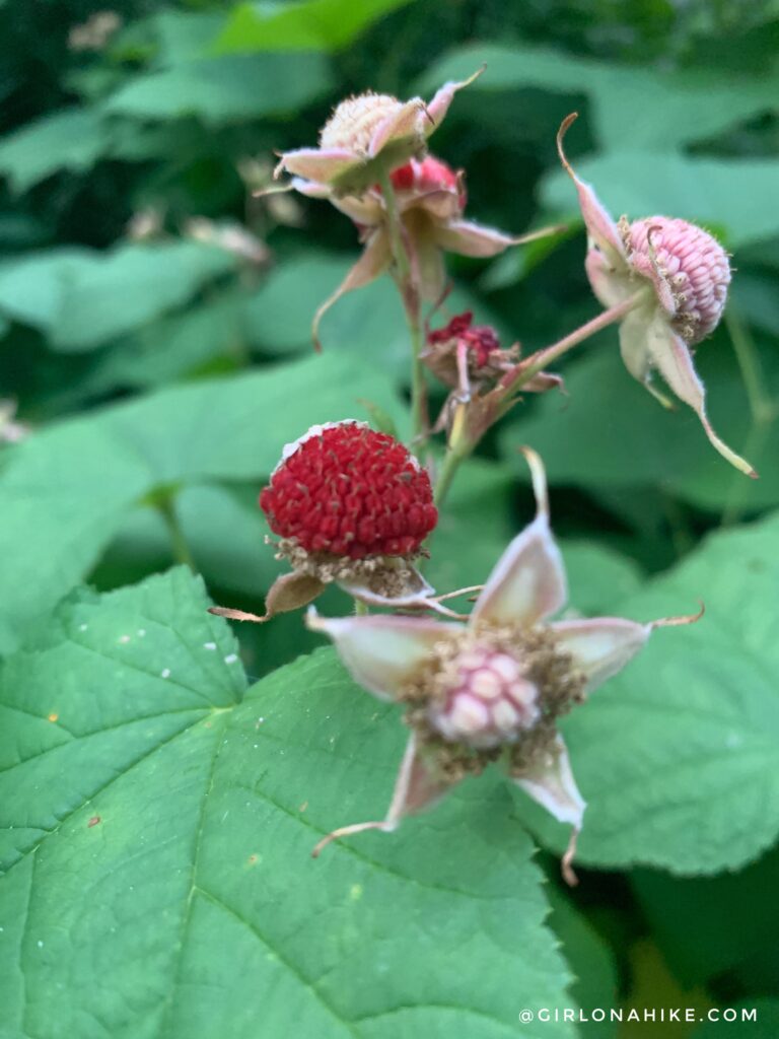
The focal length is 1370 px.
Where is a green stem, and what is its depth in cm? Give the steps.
Location: (408, 308)
Edges: (385, 169), (423, 441)
Apparent size = sqrt((423 - 385)^2 + (441 - 169)^2) = 275 px
Real size: about 2.9 cm
Distance from the camera = focal length * real size / apparent size = 1370 * 2.9 / 275 = 14.4 cm
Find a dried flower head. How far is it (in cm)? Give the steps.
Location: (489, 678)
Edges: (314, 852), (564, 600)
Apparent size = sqrt((564 - 314)^2 + (852 - 600)^2) = 355 px
Real size: about 2.8 cm
Distance from the camera = focal length * real size / apparent size = 1370 * 2.8 / 355 = 10.8 cm
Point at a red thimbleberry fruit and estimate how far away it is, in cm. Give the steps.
Location: (351, 493)
Edges: (270, 481), (436, 510)
Apparent size = sqrt((436 - 270)^2 + (510 - 481)^2) = 169 px
Real size: about 1.5 cm
Distance from the camera = focal length * real size / apparent size = 1370 * 1.5 / 169 = 12.2 cm
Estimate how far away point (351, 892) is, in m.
0.11
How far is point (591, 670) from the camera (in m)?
0.11
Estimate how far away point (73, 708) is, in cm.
13.6
